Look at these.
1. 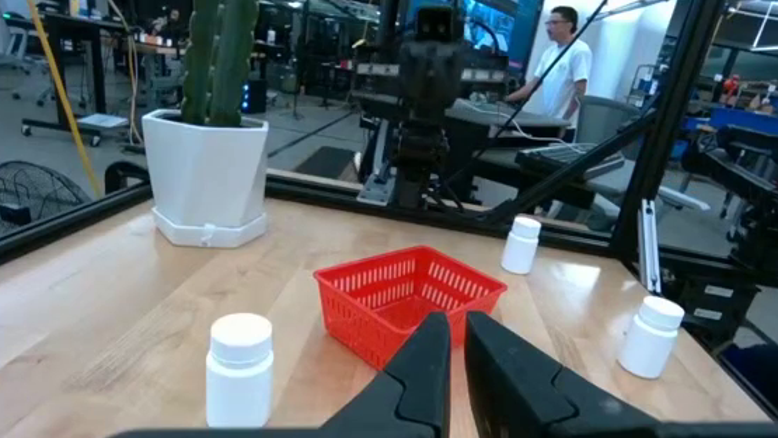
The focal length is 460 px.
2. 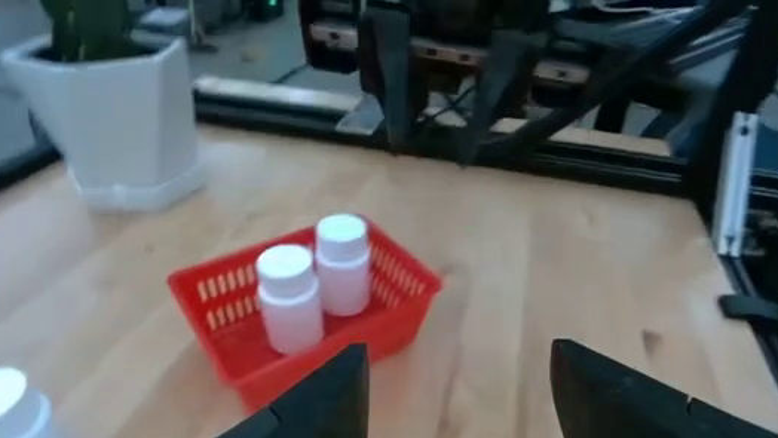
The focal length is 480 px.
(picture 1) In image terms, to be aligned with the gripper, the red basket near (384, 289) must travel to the right.
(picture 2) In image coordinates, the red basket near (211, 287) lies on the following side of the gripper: left.
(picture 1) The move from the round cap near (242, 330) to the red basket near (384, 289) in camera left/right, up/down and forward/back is 7.7 cm right, 0.7 cm up and 19.0 cm forward.
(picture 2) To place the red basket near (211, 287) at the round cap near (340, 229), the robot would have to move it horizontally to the right in the image.
